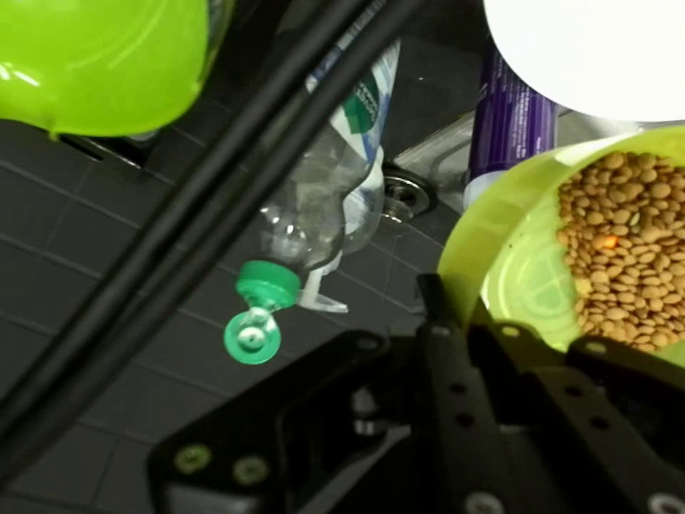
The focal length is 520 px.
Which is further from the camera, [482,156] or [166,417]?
[166,417]

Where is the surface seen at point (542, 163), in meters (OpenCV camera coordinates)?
(0.060, -0.028, 0.154)

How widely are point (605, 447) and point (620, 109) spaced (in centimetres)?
28.5

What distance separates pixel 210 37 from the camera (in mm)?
178

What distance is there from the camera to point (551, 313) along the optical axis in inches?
8.29

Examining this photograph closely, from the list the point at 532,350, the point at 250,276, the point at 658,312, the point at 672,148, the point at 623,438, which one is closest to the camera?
the point at 623,438

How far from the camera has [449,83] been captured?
0.422 meters

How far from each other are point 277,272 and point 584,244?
14.0cm

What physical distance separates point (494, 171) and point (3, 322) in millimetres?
335

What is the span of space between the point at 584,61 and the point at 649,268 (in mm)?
154

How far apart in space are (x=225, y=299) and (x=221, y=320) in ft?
0.061

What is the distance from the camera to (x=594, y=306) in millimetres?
207

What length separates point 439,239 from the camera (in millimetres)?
611

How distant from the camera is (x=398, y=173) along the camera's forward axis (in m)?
0.533

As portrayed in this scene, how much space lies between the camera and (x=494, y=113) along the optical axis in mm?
292

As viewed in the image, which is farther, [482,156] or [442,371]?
[482,156]

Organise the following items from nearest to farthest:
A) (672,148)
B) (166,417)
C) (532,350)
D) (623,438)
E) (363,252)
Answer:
(623,438), (532,350), (672,148), (166,417), (363,252)

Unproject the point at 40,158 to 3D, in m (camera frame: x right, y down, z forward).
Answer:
(-0.226, -0.074, 0.397)

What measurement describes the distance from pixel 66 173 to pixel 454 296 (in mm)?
360

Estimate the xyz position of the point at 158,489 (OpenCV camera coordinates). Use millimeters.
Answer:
(-27, 34, 78)

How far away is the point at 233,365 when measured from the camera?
1.475ft

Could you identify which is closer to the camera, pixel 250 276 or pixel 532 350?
pixel 532 350

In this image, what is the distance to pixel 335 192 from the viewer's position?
0.965ft
